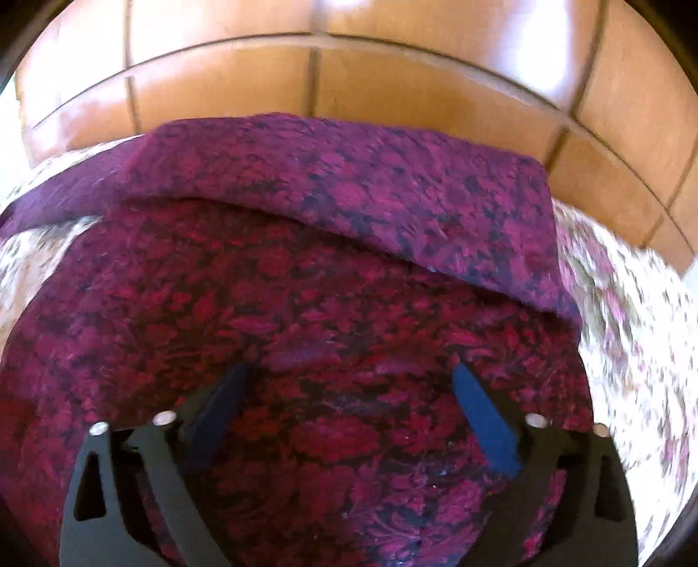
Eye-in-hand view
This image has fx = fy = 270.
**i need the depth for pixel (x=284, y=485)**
92 mm

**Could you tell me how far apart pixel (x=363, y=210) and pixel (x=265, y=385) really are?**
125 mm

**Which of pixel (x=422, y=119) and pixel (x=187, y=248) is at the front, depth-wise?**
Pixel (x=187, y=248)

